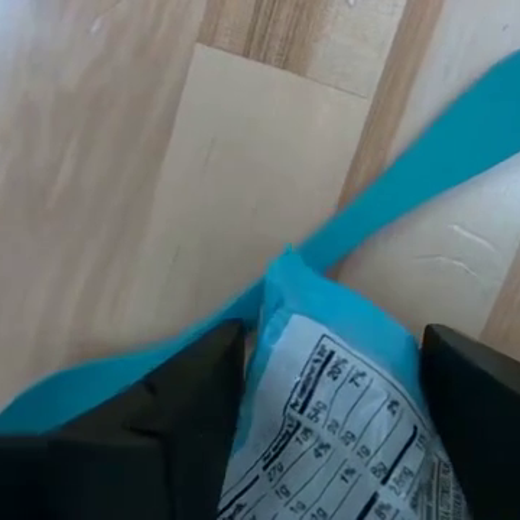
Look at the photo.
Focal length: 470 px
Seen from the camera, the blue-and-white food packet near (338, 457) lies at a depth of 0.09 m.
